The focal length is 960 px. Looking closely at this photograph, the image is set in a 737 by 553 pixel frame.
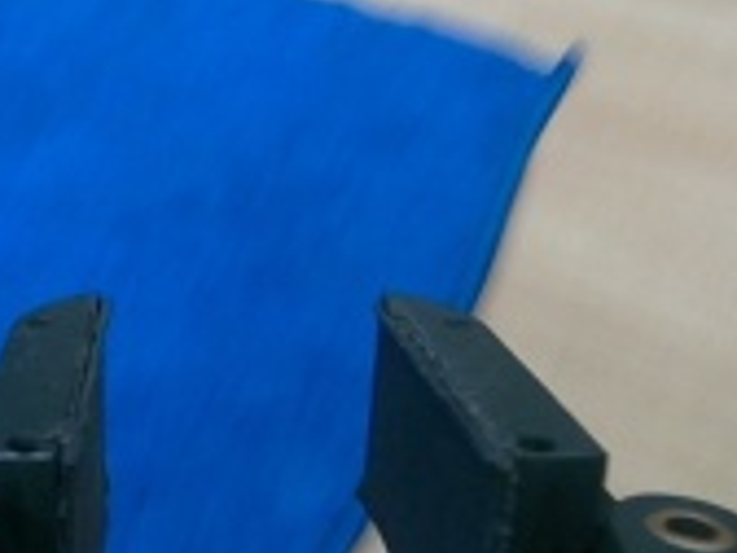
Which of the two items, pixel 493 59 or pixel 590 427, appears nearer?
pixel 590 427

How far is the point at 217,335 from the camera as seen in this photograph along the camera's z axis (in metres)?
0.205

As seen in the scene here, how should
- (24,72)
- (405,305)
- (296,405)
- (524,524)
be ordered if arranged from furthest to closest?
(24,72), (296,405), (405,305), (524,524)

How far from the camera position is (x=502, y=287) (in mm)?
222

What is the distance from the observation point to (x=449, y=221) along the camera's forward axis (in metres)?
0.232

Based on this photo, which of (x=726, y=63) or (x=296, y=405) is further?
(x=726, y=63)

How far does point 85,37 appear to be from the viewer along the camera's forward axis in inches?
10.60

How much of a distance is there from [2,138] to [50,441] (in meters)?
0.190

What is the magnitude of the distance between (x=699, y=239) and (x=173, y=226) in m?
0.120

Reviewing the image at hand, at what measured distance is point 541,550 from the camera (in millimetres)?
76

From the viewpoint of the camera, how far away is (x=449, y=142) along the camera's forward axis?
0.822ft

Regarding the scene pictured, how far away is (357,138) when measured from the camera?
0.249 metres

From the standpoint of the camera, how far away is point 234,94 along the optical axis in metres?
0.257

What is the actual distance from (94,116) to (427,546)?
0.191 meters

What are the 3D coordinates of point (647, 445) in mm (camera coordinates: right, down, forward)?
(52, 33, 200)

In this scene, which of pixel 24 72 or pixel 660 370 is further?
pixel 24 72

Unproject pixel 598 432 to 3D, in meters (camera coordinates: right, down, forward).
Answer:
(0.044, 0.031, 0.201)

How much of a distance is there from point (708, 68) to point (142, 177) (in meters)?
0.153

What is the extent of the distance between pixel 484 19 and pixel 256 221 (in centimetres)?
10.3

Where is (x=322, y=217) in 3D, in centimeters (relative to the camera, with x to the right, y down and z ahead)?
(-1.2, -1.4, 23.0)

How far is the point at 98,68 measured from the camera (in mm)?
261

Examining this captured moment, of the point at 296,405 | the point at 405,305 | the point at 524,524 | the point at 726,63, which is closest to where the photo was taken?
the point at 524,524

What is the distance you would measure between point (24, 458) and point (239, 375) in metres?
0.131
